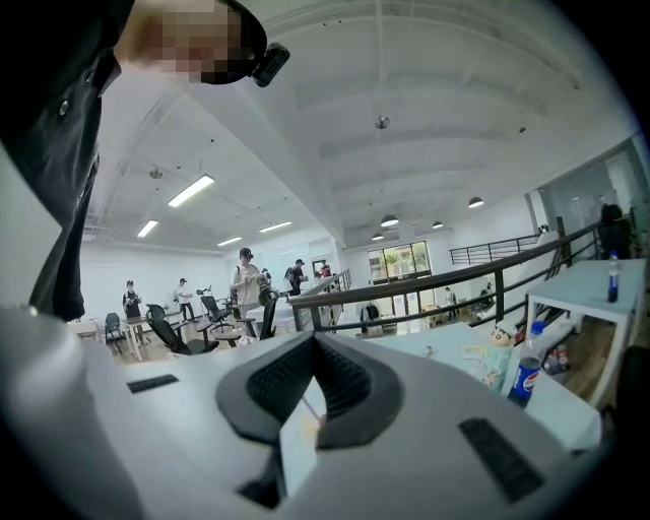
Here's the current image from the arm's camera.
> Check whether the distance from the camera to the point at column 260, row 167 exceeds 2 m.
Yes.
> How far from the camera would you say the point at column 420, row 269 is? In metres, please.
6.007
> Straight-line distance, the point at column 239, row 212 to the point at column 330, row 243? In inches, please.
136.5
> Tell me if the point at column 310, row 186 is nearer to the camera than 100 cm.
No.
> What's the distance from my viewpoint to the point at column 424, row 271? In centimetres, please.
596.6
